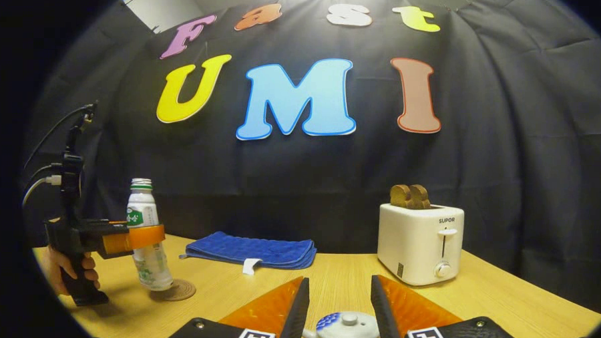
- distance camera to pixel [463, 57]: 0.536 metres
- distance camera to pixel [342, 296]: 0.290 metres
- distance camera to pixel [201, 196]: 0.618 metres
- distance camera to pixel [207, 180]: 0.615 metres
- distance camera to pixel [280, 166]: 0.583 metres
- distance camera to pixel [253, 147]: 0.598 metres
